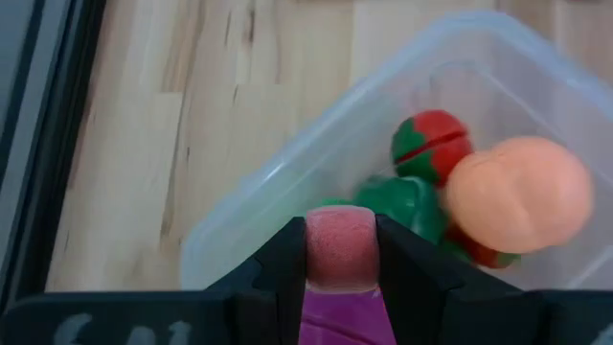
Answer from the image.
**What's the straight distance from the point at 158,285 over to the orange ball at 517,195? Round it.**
9 inches.

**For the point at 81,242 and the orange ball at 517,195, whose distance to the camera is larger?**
The point at 81,242.

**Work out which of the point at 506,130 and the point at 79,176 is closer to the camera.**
The point at 506,130.

